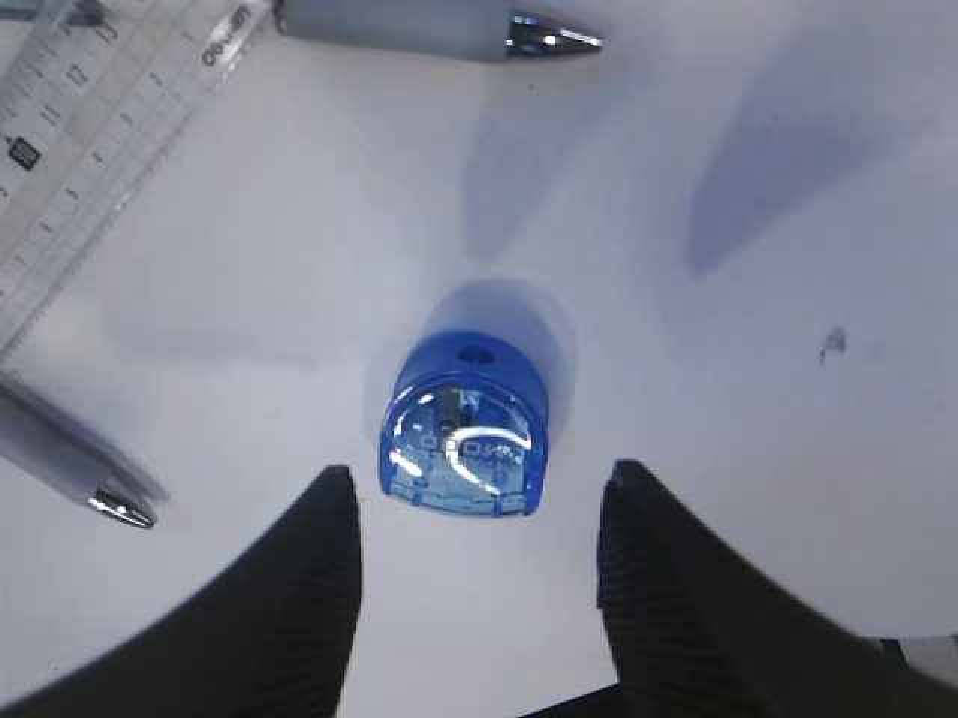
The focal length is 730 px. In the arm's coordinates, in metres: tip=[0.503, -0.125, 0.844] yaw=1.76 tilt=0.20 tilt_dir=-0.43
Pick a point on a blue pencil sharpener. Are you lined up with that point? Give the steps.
Blue pencil sharpener: pixel (464, 442)
Where the gripper would land: (490, 369)
Gap right in the picture ~ -0.005 m
Gap up in the picture ~ -0.015 m
Picture right, in the arm's axes = (cos(yaw), sin(yaw)) = (cos(1.76), sin(1.76)) = (-0.188, 0.982)
Picture up, in the arm's axes = (-sin(yaw), cos(yaw)) = (-0.982, -0.188)
Move = gap right * picture right + gap up * picture up = -0.005 * (-0.188, 0.982) + (-0.015) * (-0.982, -0.188) = (0.016, -0.002) m
Goal = tip + move = (0.503, -0.125) + (0.016, -0.002) = (0.519, -0.127) m
Distance to move = sqrt(0.016**2 + (-0.002)**2) = 0.016 m
Lined up (within 0.02 m)? 0.016 < 0.02, so yes
